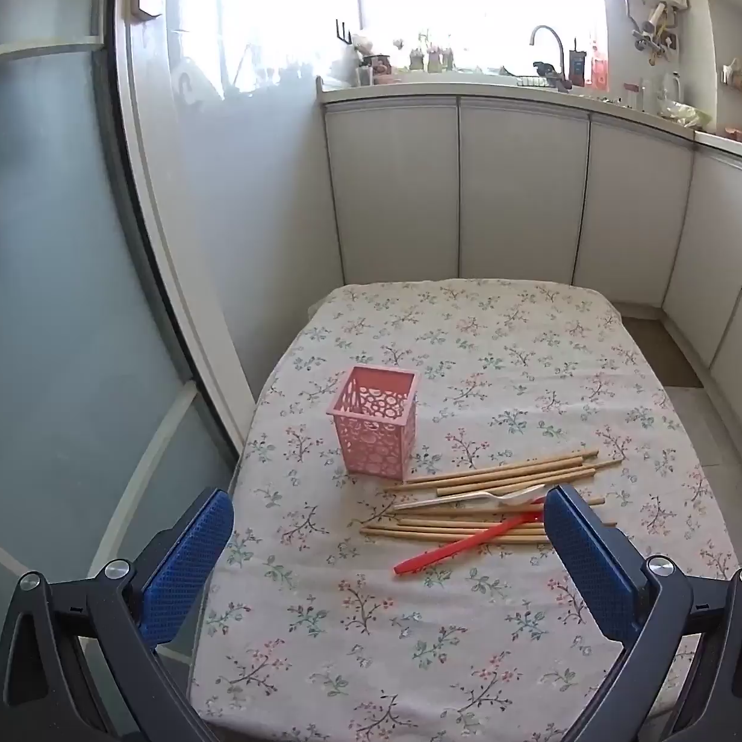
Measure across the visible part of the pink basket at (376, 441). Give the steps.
Physical size ≈ 12.0 cm
Edge pixels: (363, 473), (380, 366)
Size in the image = √((380 - 363)² + (473 - 366)²) = 108 px
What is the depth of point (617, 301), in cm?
115.4
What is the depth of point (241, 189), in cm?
59.0
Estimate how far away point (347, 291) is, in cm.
76.0
